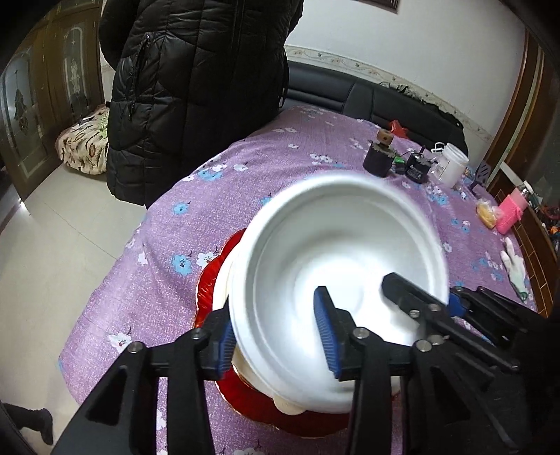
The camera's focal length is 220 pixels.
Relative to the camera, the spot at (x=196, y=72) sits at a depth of 230 millimetres.
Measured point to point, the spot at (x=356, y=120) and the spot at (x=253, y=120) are 435 millimetres apart.
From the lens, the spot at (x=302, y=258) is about 134 millimetres away.
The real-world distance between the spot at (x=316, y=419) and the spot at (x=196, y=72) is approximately 413 millimetres.
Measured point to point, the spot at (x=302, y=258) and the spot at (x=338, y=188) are 48 millimetres apart.
